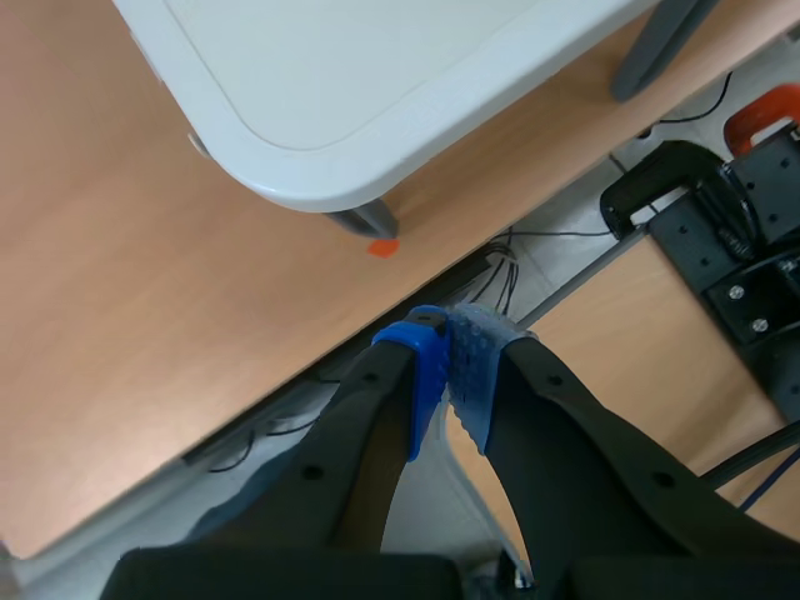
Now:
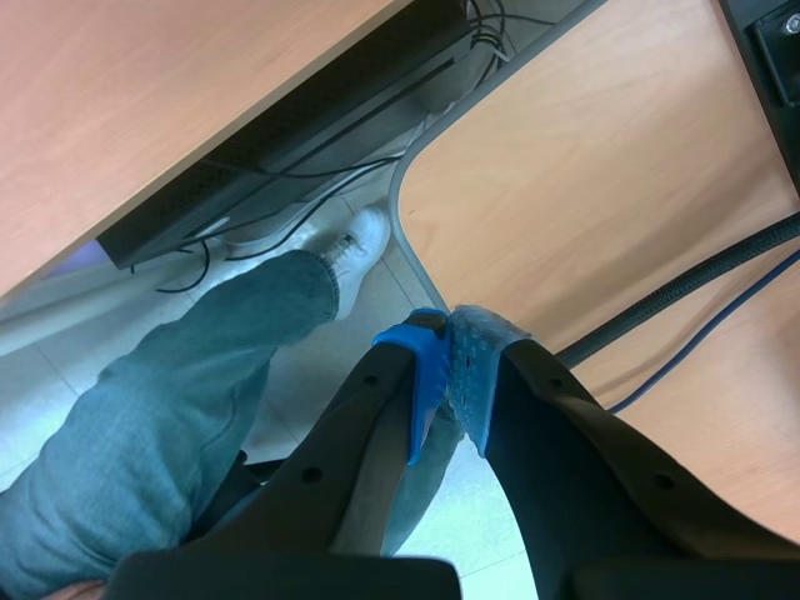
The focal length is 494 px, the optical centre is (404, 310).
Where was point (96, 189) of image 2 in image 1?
[198, 416]
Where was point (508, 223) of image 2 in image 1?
hidden
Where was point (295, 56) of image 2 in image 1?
[361, 315]
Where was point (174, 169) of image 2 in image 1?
[261, 398]
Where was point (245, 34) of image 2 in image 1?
[324, 300]
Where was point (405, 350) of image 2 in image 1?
on the gripper
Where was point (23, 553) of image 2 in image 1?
out of view
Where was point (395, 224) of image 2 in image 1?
[444, 442]
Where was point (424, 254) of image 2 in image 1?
[469, 467]
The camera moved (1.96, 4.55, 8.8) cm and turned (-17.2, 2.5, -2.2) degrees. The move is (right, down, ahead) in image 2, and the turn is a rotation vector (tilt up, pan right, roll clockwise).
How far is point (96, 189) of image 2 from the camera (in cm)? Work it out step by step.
Same point in image 1: (198, 416)
Lens distortion: small
With the camera's turn undone = (198, 416) rotated by (17.2, -2.5, 2.2) degrees = (175, 258)
Shift in x = 175 - 96 = 79 px
Pixels from centre = 175 - 404 = -229 px
Depth = (focal length * move right - pixels from centre * move ahead) / shift = (494 * 1.96 - (-229) * 8.8) / 79 = (968.24 - (-2015.2)) / 79 = 2983.44 / 79 = 37.8 cm
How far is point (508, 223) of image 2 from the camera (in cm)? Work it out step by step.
Same point in image 1: hidden, so can't triangulate
Estimated depth: about 33.7 cm
